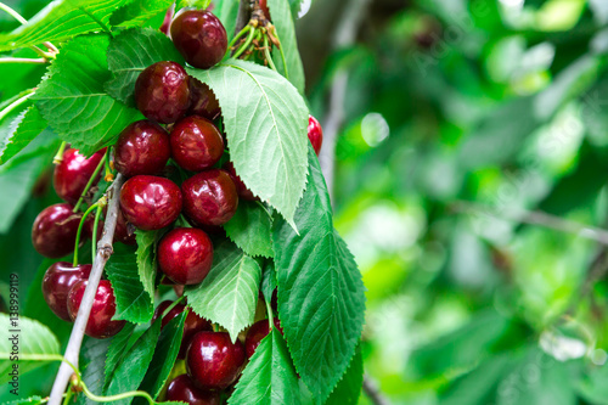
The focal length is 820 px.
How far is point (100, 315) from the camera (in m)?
0.32
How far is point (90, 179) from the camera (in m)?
0.36
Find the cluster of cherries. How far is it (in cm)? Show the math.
Location: (163, 207)
Opposite edges: (167, 397), (181, 13)
Span in the image = √((181 − 167)² + (397 − 13)²) = 384 px
Actual span ≈ 15.2 cm
Depth = focal length × actual span ÷ span in the image = 820 × 15.2 ÷ 384 = 32.5 cm
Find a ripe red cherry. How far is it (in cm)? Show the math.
Location: (150, 202)
Opposite edges: (120, 197), (180, 206)
Span in the image = √((180 − 120)² + (206 − 197)²) = 61 px
Actual span ≈ 2.3 cm
Depth = focal length × actual span ÷ span in the image = 820 × 2.3 ÷ 61 = 30.9 cm
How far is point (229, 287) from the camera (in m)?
0.32
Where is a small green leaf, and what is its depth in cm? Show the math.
Location: (263, 130)
Opposite edges: (234, 60), (292, 224)
Span in the image = √((292 − 234)² + (224 − 60)²) = 174 px
Actual span ≈ 6.9 cm
Depth = focal length × actual span ÷ span in the image = 820 × 6.9 ÷ 174 = 32.5 cm
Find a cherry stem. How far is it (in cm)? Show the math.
Location: (90, 183)
Opposite edges: (74, 212), (107, 151)
Span in the image = √((107 − 74)² + (212 − 151)²) = 69 px
Actual span ≈ 3.0 cm
Depth = focal length × actual span ÷ span in the image = 820 × 3.0 ÷ 69 = 35.7 cm
